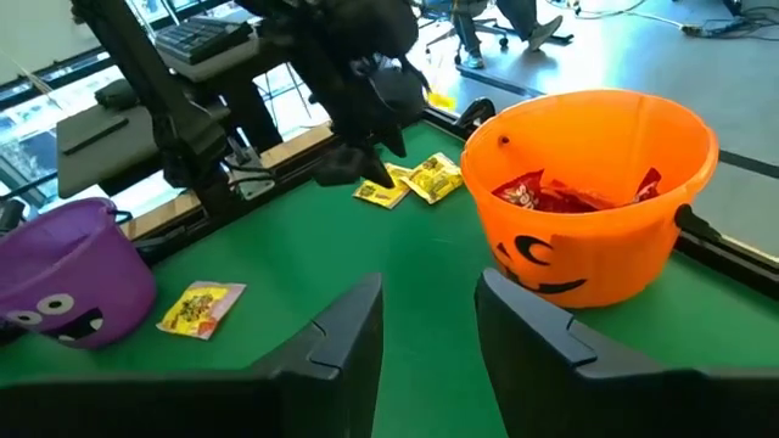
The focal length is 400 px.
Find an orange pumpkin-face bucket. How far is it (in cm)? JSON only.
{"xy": [593, 135], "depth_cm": 37.2}
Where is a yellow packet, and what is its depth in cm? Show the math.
Location: (433, 178)
Endpoints: (417, 192), (454, 164)
Span in the image = sqrt((454 - 417)^2 + (192 - 164)^2) = 46 px
True span ≈ 6.6 cm
Distance from the camera = focal length * true span / span in the image = 400 * 6.6 / 46 = 57.4 cm
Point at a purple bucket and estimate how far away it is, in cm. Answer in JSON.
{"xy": [77, 280], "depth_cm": 40.3}
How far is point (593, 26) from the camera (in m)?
3.011
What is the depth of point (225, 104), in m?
0.889
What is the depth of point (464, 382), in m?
0.330
